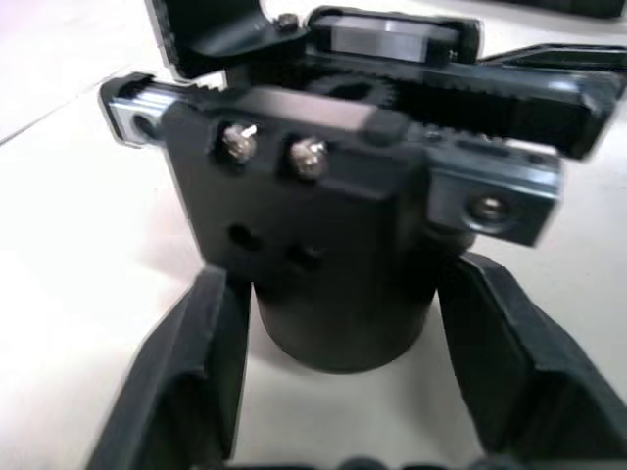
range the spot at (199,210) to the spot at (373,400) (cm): 5.7
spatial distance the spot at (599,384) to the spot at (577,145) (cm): 3.7
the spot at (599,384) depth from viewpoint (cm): 5.6
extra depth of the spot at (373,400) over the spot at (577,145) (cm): 2.5
